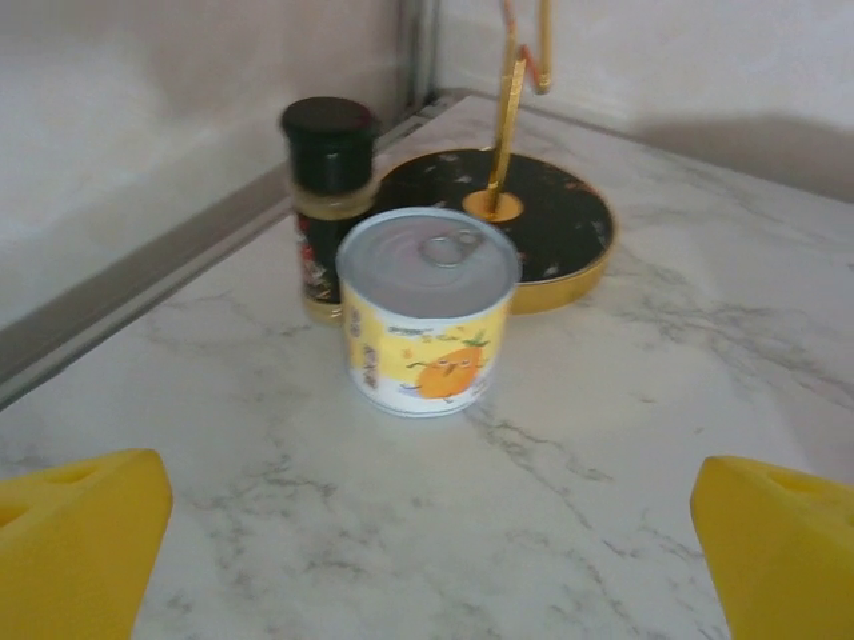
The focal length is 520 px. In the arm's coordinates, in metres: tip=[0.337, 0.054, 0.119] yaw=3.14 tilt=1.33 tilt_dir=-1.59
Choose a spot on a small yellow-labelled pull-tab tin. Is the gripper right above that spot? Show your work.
Small yellow-labelled pull-tab tin: at (427, 327)
Going straight down, the gripper lands: below the picture
Gap right in the picture ≈ 0.001 m
Gap up in the picture ≈ 0.092 m
Picture right, in the arm's axes = (cos(yaw), sin(yaw)) = (cos(3.14), sin(3.14)) = (-1.000, 0.002)
Picture up, in the arm's axes = (-sin(yaw), cos(yaw)) = (-0.002, -1.000)
Move = gap right · picture right + gap up · picture up = 0.001 · (-1.000, 0.002) + 0.092 · (-0.002, -1.000) = (-0.001, -0.092) m
Target = tip + move = (0.337, 0.054) + (-0.001, -0.092) = (0.336, -0.038) m
Distance to move = √((-0.001)² + (-0.092)²) = 0.092 m
Lined up (within 0.02 m)? 0.092 ≥ 0.02, so no
